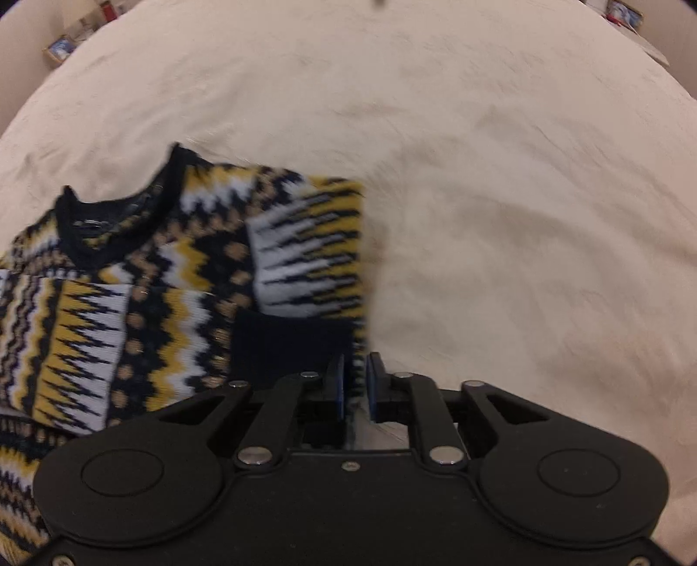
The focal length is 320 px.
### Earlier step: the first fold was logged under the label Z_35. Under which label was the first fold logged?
The first fold was logged under the label Z_35.

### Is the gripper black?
Yes, it is black

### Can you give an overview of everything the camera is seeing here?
A partly folded patterned garment in black, yellow, white and tan lies on a pale, slightly wrinkled surface. A black two-jawed gripper reaches in from the bottom edge, close to the garment's right side. A few small blurry objects are visible in the far upper corners.

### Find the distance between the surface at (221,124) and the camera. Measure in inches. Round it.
~10 inches

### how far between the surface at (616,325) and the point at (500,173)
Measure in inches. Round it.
~5 inches

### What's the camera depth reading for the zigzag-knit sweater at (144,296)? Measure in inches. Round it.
~7 inches

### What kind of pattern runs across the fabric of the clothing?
Zigzags, spikes and dots

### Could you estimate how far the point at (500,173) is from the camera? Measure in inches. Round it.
~8 inches

